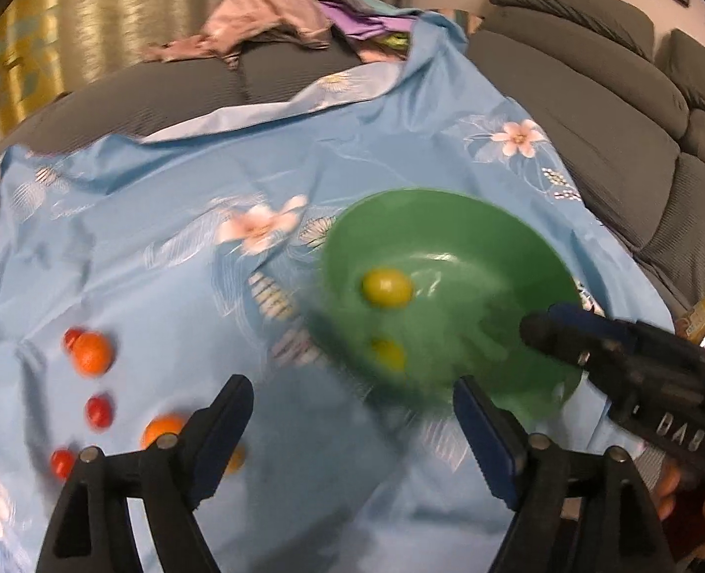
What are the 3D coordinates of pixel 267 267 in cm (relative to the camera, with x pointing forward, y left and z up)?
(25.9, 7.4, 1.7)

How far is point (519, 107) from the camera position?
521mm

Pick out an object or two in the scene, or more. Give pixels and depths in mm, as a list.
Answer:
- bowl (455, 253): 296 mm
- cloth (158, 213): 336 mm

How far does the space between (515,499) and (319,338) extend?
0.17 m

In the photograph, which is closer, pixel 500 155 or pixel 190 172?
pixel 190 172

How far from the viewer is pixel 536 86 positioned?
512 mm

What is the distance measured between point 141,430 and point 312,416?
14.2 cm

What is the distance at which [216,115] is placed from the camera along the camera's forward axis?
17.35 inches

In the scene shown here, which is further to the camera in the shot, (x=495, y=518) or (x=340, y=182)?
(x=340, y=182)

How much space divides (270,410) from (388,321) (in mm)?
121

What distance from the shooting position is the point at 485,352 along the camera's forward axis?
0.24m

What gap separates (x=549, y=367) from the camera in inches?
6.75

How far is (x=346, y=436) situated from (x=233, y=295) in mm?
162

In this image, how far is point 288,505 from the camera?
0.501 ft

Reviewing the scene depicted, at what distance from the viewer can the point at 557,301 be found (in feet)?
0.70

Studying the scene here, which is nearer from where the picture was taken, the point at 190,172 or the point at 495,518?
the point at 495,518

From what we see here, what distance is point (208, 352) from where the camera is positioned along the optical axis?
228 millimetres

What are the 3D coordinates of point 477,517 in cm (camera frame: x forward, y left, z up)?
(14.9, -8.5, -15.6)
